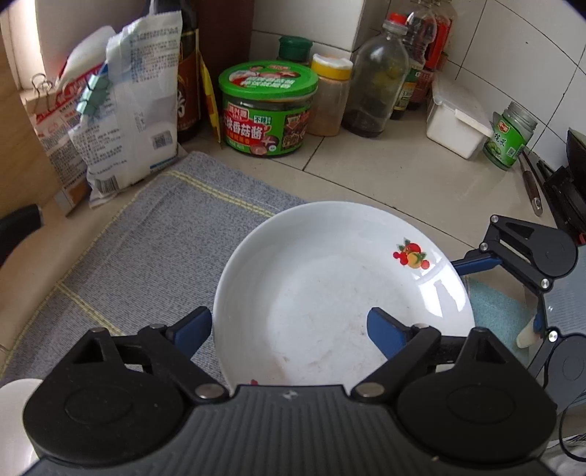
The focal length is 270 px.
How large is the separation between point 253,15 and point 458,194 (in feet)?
1.197

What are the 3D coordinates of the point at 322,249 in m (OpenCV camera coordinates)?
(0.023, 0.002, 0.192)

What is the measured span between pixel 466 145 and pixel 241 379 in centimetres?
44.0

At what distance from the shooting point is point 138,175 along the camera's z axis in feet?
0.729

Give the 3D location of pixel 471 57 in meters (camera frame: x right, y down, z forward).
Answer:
(0.476, -0.495, 0.459)

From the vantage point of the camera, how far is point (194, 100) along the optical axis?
0.246 m

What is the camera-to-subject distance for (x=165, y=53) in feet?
0.562

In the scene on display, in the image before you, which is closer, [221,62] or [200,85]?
[200,85]

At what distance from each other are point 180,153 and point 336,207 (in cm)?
17.4

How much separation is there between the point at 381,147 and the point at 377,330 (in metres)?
0.275

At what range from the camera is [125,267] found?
7.20 inches

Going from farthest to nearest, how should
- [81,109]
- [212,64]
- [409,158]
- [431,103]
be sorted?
[431,103] → [409,158] → [212,64] → [81,109]

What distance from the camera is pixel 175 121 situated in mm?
220

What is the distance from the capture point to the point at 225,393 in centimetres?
6.0

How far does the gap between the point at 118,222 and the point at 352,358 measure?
214 mm

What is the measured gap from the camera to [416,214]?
10.37 inches

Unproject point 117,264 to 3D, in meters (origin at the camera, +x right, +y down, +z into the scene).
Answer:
(-0.135, 0.014, 0.183)

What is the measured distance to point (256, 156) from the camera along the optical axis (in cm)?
27.8

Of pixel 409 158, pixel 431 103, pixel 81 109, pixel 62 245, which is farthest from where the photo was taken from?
pixel 431 103

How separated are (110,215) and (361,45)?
0.359 metres

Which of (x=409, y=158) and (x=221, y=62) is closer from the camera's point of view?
(x=221, y=62)

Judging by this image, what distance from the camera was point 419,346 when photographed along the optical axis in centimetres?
7.9

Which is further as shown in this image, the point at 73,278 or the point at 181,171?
the point at 181,171
